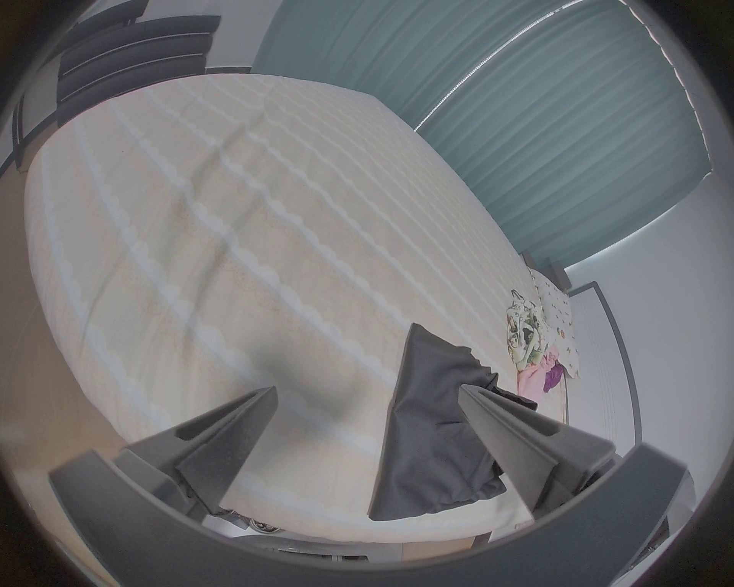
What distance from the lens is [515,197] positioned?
1.176 m

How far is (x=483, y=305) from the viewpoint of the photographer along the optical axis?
436 millimetres

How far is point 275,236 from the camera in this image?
0.198 metres

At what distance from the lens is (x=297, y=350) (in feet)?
0.553

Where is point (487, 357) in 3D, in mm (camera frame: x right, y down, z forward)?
(250, 131, 358)

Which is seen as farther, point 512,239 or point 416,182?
point 512,239

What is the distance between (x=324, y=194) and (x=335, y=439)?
299 millimetres

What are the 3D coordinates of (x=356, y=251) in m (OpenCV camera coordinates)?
(-0.013, -0.055, 0.259)

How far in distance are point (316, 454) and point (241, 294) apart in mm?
153

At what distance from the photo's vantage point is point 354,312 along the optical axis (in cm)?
22.0

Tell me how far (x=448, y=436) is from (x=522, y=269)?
1235mm

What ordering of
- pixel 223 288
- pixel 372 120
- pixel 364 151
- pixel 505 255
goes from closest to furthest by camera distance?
pixel 223 288 < pixel 364 151 < pixel 372 120 < pixel 505 255

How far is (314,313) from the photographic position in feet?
0.632

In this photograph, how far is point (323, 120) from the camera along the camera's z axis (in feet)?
1.221

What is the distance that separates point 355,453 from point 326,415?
4.9 centimetres

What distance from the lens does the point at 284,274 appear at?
190 mm

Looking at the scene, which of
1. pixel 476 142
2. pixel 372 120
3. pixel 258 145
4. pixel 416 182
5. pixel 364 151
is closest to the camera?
pixel 258 145

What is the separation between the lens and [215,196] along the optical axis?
0.171 m

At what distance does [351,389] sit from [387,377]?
4.8 centimetres

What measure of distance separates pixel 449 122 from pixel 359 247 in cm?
145.6

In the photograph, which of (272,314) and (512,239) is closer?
(272,314)

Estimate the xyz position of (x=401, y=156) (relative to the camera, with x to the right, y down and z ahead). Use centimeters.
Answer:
(11.2, -42.6, 53.8)

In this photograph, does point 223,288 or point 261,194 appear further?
point 261,194
